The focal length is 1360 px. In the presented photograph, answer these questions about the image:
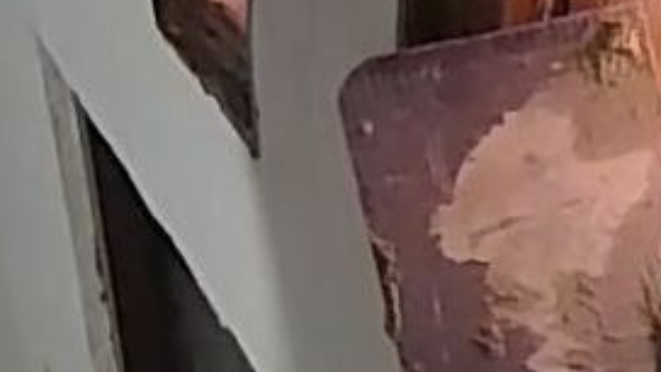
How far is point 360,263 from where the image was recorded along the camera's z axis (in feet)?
2.061

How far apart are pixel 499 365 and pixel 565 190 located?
64 mm

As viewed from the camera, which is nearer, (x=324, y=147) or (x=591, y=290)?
(x=591, y=290)

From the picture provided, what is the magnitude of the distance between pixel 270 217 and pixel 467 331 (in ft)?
0.718

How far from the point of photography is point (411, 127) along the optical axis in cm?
45.4

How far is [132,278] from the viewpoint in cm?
132.5

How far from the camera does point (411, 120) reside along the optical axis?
0.453 meters

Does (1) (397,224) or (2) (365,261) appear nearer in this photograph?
(1) (397,224)

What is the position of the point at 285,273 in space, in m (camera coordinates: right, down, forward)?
(-0.021, 0.042, 0.650)

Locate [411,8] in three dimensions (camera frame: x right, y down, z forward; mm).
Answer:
(28, -60, 464)

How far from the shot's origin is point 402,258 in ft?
1.481

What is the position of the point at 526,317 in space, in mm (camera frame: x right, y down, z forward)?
(65, 44, 452)

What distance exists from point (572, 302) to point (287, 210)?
21.8 cm

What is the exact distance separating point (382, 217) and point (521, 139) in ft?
0.179

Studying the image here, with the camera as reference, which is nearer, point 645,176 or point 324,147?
point 645,176

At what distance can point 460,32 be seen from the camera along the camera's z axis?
461mm

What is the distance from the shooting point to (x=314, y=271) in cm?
64.1

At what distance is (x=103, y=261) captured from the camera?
1374 millimetres

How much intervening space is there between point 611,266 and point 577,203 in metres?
0.024

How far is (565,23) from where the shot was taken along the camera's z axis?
0.462 metres

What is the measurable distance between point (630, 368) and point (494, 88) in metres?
0.104
